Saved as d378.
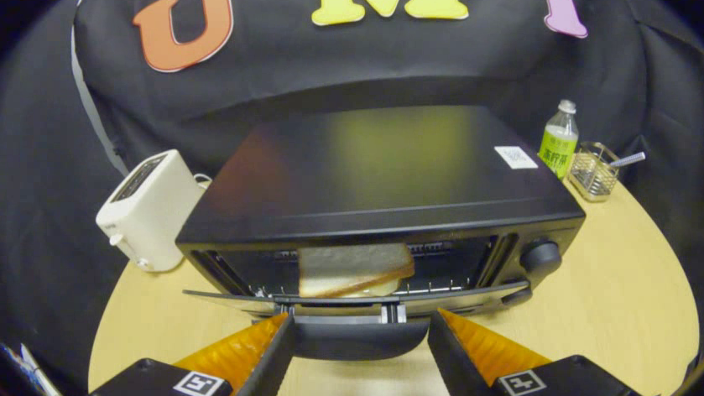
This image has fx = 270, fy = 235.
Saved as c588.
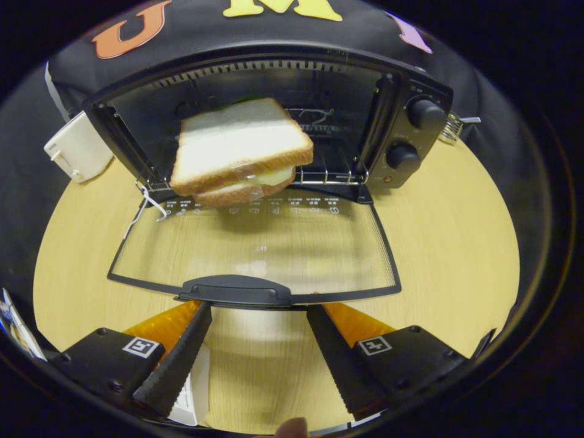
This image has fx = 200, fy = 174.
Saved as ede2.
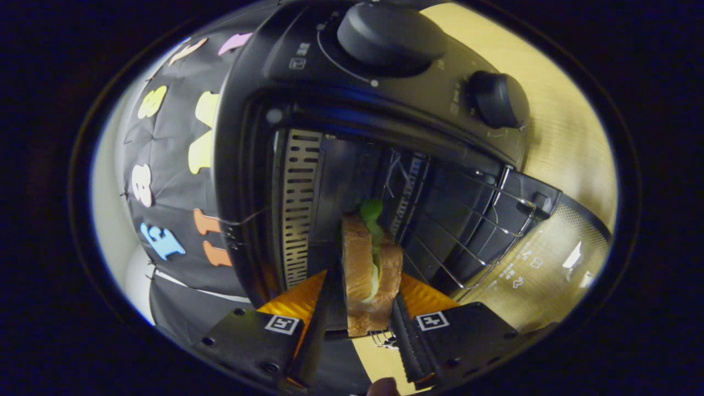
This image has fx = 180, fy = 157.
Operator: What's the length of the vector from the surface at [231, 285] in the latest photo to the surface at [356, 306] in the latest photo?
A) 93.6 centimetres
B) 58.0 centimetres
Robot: A) 93.6 centimetres
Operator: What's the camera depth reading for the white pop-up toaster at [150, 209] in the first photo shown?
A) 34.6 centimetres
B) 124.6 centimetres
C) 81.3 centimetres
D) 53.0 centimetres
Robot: A) 34.6 centimetres
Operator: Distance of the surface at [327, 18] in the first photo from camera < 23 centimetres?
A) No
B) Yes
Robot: A) No
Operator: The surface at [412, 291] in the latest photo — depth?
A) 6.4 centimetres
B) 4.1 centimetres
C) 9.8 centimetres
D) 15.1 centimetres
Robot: C) 9.8 centimetres
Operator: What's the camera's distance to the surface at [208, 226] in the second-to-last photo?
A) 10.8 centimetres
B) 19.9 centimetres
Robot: B) 19.9 centimetres
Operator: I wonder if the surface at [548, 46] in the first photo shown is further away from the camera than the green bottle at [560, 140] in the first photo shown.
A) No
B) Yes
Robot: B) Yes
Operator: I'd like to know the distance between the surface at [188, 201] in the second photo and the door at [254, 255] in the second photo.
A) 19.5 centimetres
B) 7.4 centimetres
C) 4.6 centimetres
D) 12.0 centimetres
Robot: D) 12.0 centimetres
